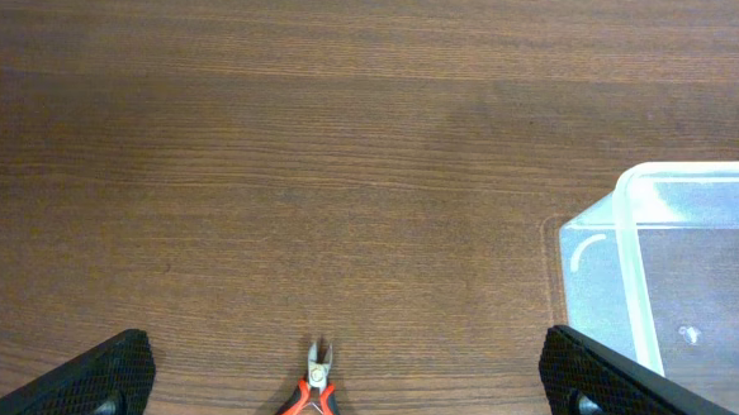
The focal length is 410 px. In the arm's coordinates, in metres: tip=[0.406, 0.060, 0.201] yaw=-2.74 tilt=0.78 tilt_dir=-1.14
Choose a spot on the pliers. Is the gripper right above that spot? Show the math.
Pliers: pixel (316, 380)
Where the gripper would land: (355, 346)
Offset right in the picture ≈ -0.026 m
Offset up in the picture ≈ -0.023 m
Picture right, in the arm's axes = (cos(yaw), sin(yaw)) = (cos(-2.74), sin(-2.74)) = (-0.920, -0.391)
Picture up, in the arm's axes = (-sin(yaw), cos(yaw)) = (0.391, -0.920)
Move = offset right × picture right + offset up × picture up = -0.026 × (-0.920, -0.391) + (-0.023) × (0.391, -0.920) = (0.015, 0.031) m
Target = tip + move = (0.406, 0.060) + (0.015, 0.031) = (0.421, 0.091) m
Length of the move = √(0.015² + 0.031²) = 0.034 m
Lined up (within 0.02 m)? 0.034 ≥ 0.02, so no
